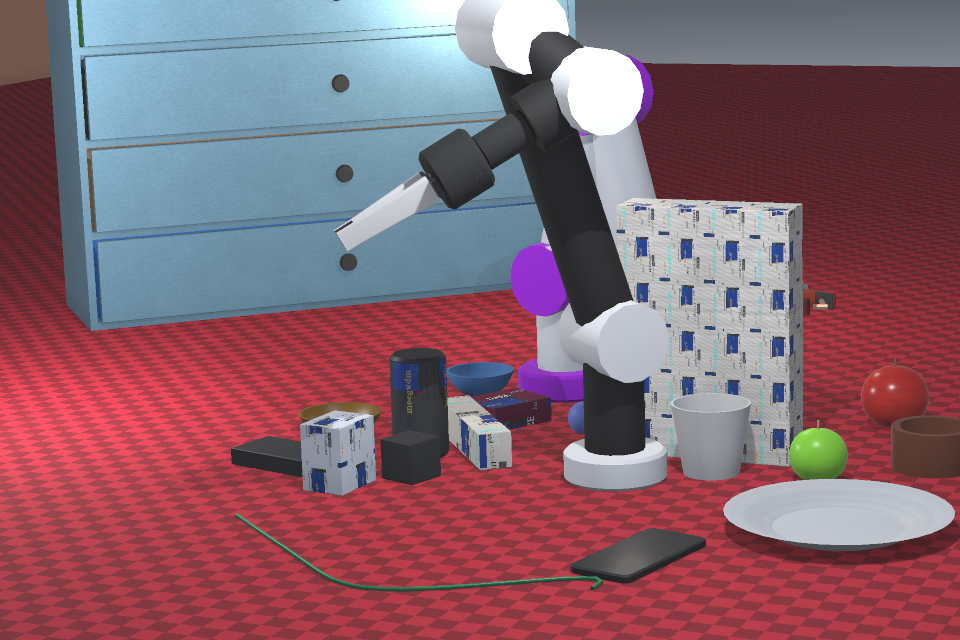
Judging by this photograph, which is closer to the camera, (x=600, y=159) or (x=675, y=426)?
(x=675, y=426)

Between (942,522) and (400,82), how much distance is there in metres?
1.472

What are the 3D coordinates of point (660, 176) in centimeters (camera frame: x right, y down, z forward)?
(38.4, -30.6, 479.8)

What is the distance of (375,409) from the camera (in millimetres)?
2778

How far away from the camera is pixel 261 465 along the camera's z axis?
2.601m

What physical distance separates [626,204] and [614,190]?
236 millimetres

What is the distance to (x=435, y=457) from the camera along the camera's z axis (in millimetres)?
2541

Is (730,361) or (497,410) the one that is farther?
(497,410)

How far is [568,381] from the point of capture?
2862mm

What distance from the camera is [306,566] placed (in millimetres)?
2244

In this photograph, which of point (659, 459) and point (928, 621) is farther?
point (659, 459)

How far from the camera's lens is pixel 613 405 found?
2.471 meters

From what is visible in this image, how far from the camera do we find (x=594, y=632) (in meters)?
2.029

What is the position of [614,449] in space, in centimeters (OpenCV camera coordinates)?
(14.8, 14.3, 248.2)

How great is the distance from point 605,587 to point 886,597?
264 millimetres

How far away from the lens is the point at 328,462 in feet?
8.157

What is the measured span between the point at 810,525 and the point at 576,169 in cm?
44.8
